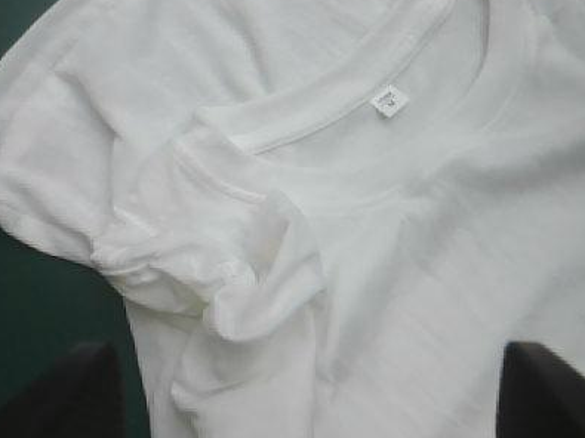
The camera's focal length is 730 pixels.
<question>Find the real distance, not the image one, between the small label seen at (390, 101) and the T-shirt seen at (554, 207).
1. 80.0 cm
2. 39.7 cm
3. 9.8 cm
4. 19.7 cm</question>
<answer>3</answer>
<question>Estimate the true distance between pixel (74, 83) and pixel (119, 238).
1. 8.3 cm
2. 11.8 cm</question>
<answer>1</answer>
<question>Depth estimate for pixel (98, 274), please.
1. 57.3 cm
2. 34.4 cm
3. 12.4 cm
4. 20.6 cm</question>
<answer>2</answer>
<question>Depth of pixel (34, 21) from the viewer?
1. 24.1 cm
2. 36.5 cm</question>
<answer>2</answer>
<question>Distance from pixel (98, 274) to pixel (34, 21)?
1. 7.8 cm
2. 22.0 cm
3. 13.1 cm</question>
<answer>3</answer>
<question>What's the camera depth reading for the small label seen at (390, 101)?
1. 65.4 cm
2. 36.5 cm</question>
<answer>2</answer>
